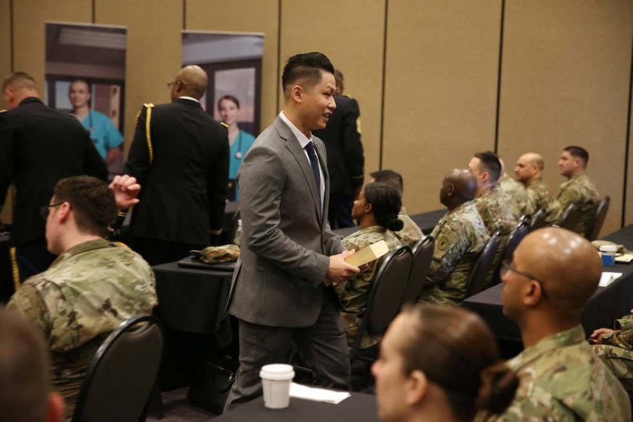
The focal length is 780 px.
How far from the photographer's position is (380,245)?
271 centimetres

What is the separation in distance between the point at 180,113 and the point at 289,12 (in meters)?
5.02

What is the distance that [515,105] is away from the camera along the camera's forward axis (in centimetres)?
827

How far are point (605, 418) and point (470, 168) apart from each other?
15.2ft

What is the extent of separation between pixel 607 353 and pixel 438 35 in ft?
19.9

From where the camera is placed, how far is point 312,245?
9.16ft

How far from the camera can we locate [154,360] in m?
2.17

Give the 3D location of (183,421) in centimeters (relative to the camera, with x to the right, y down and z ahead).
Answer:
(-63, 99, 367)

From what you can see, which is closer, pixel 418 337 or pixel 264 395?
pixel 418 337

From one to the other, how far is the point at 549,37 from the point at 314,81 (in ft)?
19.8

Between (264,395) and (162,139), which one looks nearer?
(264,395)

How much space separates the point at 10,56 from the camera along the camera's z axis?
9.45m

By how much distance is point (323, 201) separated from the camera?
2.85 metres

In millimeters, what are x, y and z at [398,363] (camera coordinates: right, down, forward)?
(137, 253, 1290)

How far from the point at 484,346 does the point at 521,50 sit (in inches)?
293

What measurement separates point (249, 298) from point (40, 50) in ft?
25.2

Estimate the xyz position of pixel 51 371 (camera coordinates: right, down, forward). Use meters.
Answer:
(-0.75, 0.45, 2.19)

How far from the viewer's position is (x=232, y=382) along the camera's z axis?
373cm

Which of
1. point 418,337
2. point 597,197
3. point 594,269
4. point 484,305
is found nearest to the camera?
point 418,337

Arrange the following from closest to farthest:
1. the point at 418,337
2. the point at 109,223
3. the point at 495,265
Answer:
1. the point at 418,337
2. the point at 109,223
3. the point at 495,265

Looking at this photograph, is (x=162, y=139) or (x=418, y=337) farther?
(x=162, y=139)

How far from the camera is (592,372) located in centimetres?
166

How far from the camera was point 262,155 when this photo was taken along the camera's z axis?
8.68ft
